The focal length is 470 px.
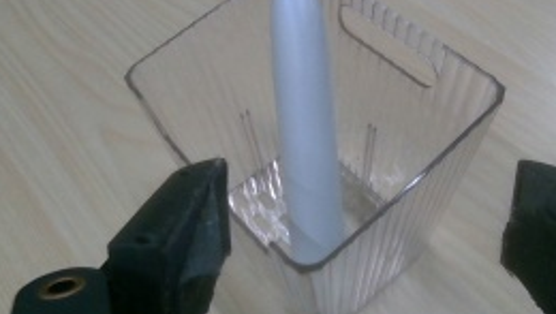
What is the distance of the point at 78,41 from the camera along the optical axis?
13.86 inches

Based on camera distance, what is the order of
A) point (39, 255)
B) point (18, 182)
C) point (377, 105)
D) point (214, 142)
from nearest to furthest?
point (377, 105) < point (214, 142) < point (39, 255) < point (18, 182)

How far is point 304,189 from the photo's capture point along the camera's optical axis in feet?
0.61

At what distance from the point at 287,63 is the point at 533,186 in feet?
0.36

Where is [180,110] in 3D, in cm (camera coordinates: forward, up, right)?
(20.4, 2.0, -4.1)

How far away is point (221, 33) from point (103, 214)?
0.13m

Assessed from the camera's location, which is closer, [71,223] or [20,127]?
[71,223]

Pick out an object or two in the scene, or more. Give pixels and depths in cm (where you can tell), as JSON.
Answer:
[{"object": "white electric toothbrush", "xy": [304, 95], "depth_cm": 17.8}, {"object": "clear plastic cup", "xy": [409, 131]}]

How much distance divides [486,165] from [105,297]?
0.24m

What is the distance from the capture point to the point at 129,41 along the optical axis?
0.35 metres

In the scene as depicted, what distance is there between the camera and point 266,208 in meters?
0.26

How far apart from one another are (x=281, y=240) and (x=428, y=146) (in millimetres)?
95

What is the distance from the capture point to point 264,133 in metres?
0.25

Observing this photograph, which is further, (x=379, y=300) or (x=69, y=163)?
(x=69, y=163)

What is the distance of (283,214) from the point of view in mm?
256

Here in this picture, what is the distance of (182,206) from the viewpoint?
0.08m

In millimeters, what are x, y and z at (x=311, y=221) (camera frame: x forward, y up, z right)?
(186, -26, 14)

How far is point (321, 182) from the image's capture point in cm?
18.4
